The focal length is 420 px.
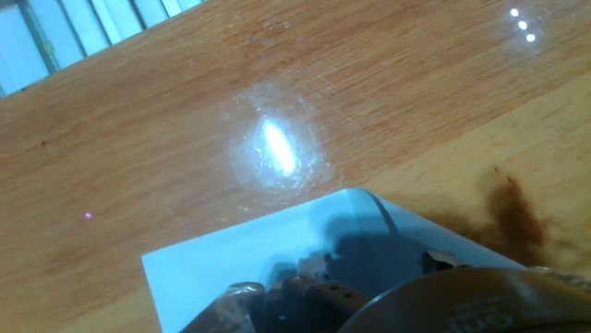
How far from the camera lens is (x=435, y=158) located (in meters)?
0.291

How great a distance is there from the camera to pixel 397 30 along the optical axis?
0.969ft

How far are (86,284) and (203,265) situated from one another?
0.264ft

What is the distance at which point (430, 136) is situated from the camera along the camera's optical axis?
0.292 meters

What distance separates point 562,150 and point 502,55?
0.256 feet

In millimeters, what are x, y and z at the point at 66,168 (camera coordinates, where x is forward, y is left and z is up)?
(290, 162, 0)

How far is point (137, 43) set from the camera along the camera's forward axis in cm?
29.5

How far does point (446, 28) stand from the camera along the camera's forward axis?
0.295 m

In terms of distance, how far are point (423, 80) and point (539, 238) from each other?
135 mm

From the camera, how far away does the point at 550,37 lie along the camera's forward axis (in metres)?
0.295

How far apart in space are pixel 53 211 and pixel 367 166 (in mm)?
219

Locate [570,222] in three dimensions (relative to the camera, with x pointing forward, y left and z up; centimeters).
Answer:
(29.0, -18.5, -3.7)

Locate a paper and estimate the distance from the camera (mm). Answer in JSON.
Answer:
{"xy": [268, 245], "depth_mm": 287}

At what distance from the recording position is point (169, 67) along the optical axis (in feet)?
0.965

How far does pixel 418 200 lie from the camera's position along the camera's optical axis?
11.41 inches
